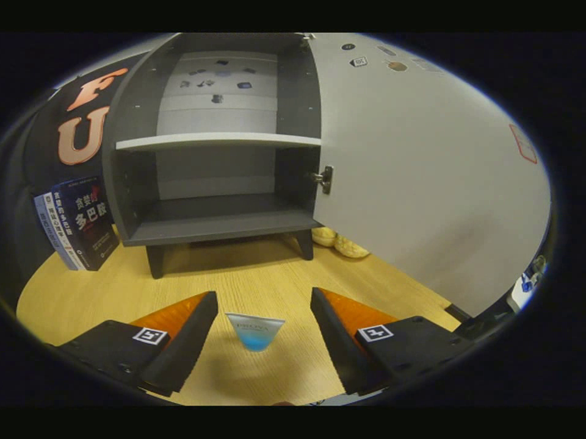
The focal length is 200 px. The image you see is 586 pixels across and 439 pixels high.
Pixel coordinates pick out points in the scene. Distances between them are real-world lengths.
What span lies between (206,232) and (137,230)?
0.152 m

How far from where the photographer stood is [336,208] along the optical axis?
1.261ft

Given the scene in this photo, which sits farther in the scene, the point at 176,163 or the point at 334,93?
the point at 176,163

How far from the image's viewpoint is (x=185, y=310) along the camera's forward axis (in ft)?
0.334

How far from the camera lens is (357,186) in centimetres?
32.6

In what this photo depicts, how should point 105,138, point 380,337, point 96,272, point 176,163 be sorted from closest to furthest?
point 380,337
point 105,138
point 96,272
point 176,163

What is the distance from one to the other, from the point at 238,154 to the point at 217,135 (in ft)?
0.913

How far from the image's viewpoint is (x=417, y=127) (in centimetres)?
20.0

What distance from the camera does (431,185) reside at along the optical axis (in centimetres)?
20.8

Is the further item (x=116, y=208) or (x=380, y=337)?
(x=116, y=208)

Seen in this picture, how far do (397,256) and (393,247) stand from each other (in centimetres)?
1.8

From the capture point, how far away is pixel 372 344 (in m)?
0.065

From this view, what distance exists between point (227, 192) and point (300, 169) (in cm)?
25.1

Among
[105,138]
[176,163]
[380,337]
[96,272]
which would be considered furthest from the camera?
[176,163]

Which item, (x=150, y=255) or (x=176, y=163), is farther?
(x=176, y=163)

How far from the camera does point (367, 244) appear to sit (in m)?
0.326

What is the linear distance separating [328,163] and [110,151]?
0.403 m

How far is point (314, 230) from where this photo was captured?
523mm

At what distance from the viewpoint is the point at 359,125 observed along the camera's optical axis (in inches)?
11.26

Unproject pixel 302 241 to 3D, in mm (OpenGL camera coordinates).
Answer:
(23, -59, -463)

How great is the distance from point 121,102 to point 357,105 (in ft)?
1.365

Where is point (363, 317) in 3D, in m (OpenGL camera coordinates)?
(0.044, -0.064, -0.100)

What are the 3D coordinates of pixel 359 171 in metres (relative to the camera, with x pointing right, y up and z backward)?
(0.113, 0.093, -0.316)
